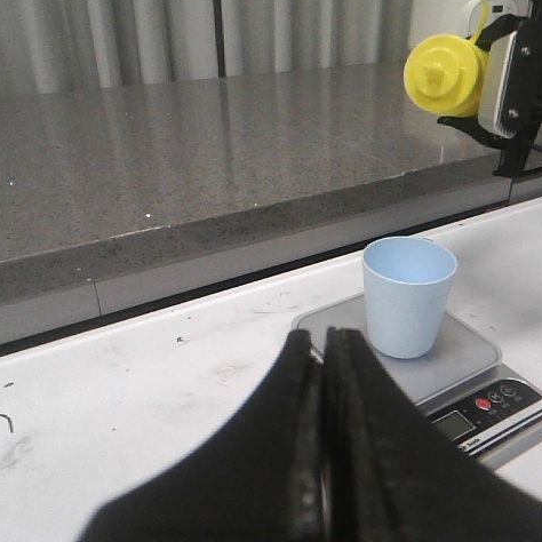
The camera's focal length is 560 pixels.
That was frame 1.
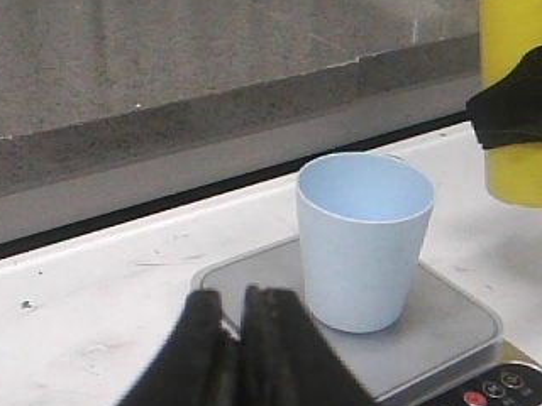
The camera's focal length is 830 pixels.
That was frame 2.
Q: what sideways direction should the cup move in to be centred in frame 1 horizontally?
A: left
